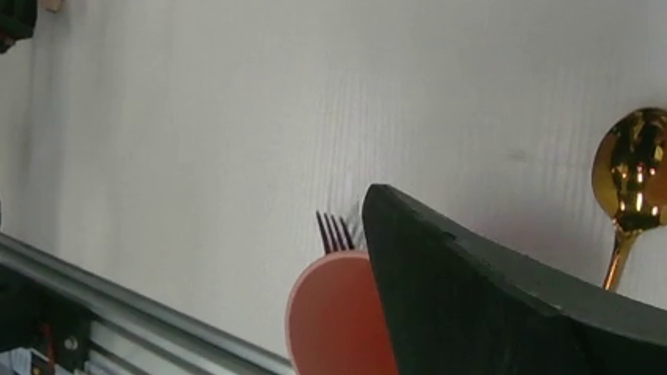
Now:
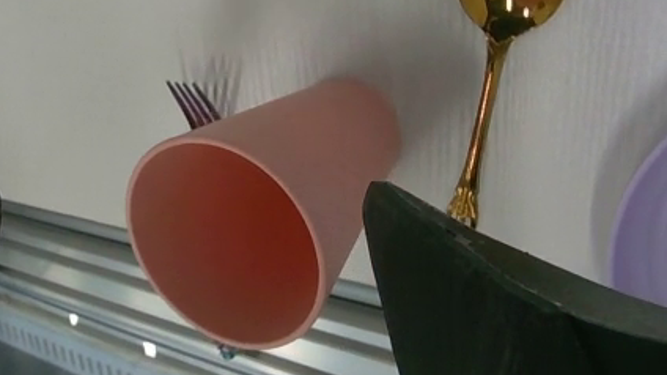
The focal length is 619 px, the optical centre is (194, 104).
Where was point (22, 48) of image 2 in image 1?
[185, 160]
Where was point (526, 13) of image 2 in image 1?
[654, 211]
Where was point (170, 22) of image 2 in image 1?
[326, 163]
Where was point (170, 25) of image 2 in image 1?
[325, 166]
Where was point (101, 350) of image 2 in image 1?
out of view
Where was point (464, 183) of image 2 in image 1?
hidden
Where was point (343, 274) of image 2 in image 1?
out of view
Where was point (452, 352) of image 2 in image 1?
on the gripper
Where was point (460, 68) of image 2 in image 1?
[587, 249]
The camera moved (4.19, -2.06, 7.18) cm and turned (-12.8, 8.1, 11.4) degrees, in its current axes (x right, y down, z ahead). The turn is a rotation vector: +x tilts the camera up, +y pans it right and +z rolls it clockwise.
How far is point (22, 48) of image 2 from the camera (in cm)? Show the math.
Match in image 1: (185, 160)
Lens distortion: small
With the camera's turn undone = (185, 160) rotated by (12.8, -8.1, -11.4) degrees = (94, 31)
Parallax in x = 94 - 22 = 72 px
Pixels from centre = 94 - 194 = -100 px
Depth = (focal length · move right - pixels from centre · move ahead) / parallax = (619 · 4.19 - (-100) · 7.18) / 72 = (2593.61 - (-718)) / 72 = 3311.61 / 72 = 46.0 cm
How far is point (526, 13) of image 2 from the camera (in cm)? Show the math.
Match in image 1: (654, 211)
Lens distortion: too large to triangulate
Depth ≈ 23.7 cm
